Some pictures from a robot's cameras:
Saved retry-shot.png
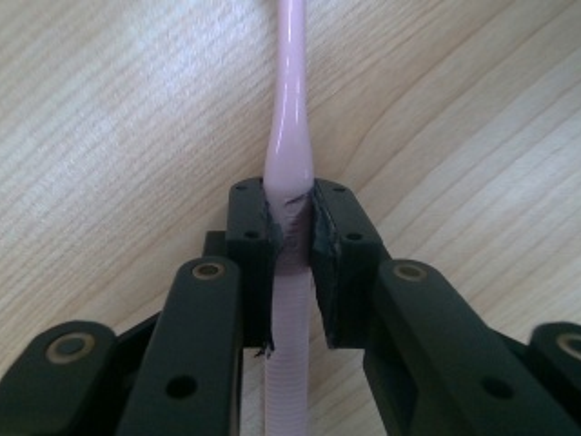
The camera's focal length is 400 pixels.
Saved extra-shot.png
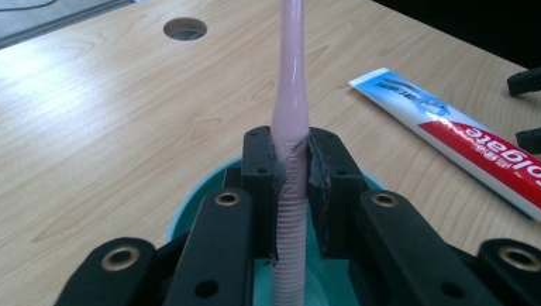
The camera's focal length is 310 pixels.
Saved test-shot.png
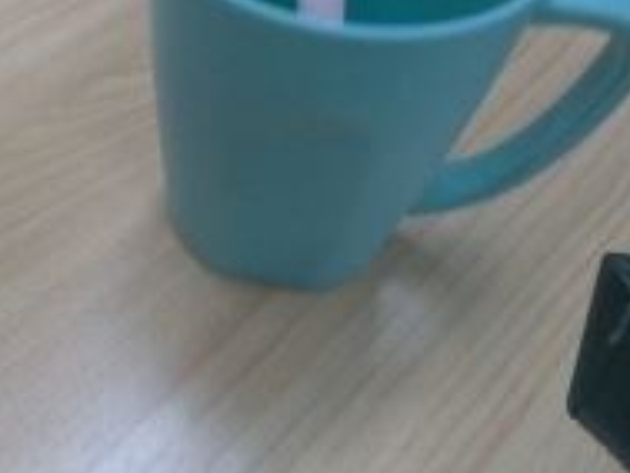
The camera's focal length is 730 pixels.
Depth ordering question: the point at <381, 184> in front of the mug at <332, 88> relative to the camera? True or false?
false
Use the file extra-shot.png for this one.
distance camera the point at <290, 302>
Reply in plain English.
Maybe 4.3 inches.
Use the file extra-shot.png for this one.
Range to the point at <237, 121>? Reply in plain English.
Maybe 10.6 inches.
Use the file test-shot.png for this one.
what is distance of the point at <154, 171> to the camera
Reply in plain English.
9.5 inches.
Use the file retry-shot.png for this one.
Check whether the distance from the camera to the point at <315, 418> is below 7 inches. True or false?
true
